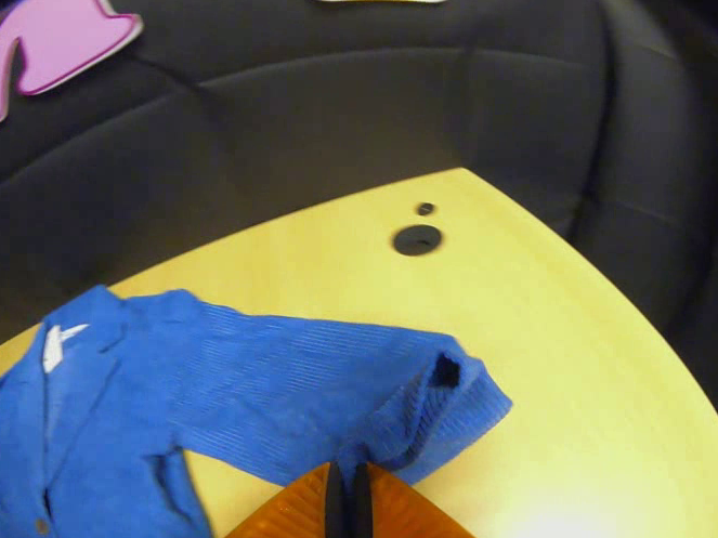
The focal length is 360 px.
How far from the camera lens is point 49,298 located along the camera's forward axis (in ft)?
1.21

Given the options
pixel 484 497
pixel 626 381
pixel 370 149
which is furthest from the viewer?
pixel 370 149

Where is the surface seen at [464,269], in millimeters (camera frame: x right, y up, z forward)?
(87, 2, 279)

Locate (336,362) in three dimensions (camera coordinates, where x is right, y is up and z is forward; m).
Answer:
(-0.015, -0.071, 0.227)

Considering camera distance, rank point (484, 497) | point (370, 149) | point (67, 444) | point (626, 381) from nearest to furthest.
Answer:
point (484, 497) < point (626, 381) < point (67, 444) < point (370, 149)

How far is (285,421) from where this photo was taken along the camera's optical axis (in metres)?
0.20

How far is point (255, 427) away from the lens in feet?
0.65

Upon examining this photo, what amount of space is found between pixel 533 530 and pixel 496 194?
354 millimetres

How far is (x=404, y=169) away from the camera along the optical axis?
1.301ft

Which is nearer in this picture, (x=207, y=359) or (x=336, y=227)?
(x=207, y=359)

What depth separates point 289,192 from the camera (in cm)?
38.8

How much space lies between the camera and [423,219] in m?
0.35

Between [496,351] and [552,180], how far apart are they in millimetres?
370

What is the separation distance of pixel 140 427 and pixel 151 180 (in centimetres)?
28.2

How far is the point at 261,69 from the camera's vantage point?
0.877 feet

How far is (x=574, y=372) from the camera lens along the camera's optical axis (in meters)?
0.18

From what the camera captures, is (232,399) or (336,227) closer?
(232,399)

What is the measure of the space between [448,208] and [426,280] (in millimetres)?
122

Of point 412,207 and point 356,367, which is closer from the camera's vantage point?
point 356,367

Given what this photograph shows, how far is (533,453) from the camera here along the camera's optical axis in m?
0.15

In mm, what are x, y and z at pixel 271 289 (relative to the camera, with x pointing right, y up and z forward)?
(-80, -20, 309)

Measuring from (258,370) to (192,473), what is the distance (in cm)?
10.0

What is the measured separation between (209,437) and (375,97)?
0.37 metres
